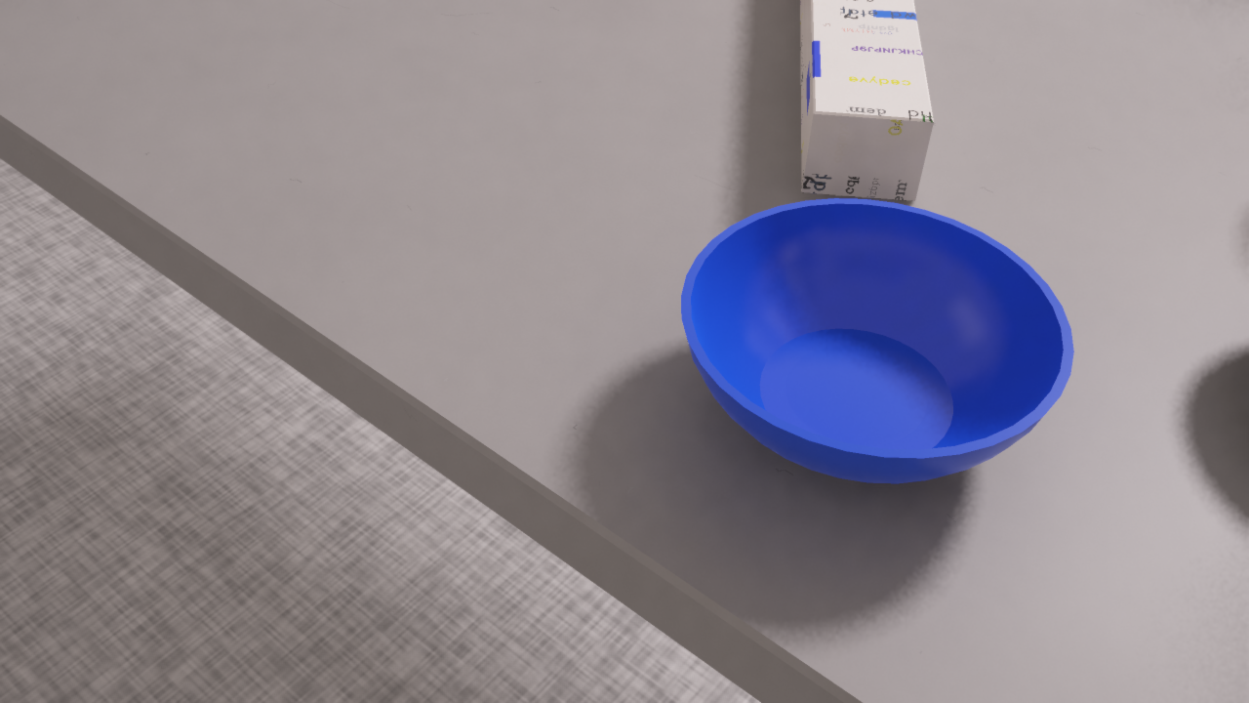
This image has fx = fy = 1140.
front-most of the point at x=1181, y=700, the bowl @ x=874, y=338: point at x=1181, y=700
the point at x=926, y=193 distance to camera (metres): 0.452
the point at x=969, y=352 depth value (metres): 0.369
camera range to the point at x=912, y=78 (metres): 0.443
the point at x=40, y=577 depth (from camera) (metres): 1.230
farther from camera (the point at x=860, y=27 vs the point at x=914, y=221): point at x=860, y=27
